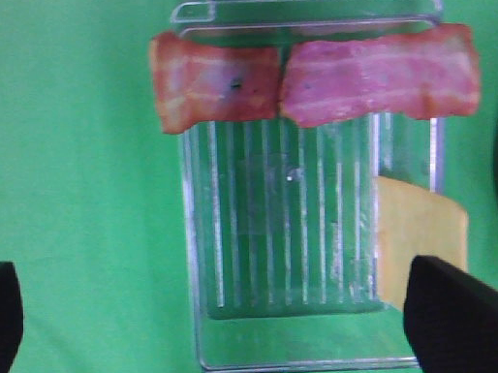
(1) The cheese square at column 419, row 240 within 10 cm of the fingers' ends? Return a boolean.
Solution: False
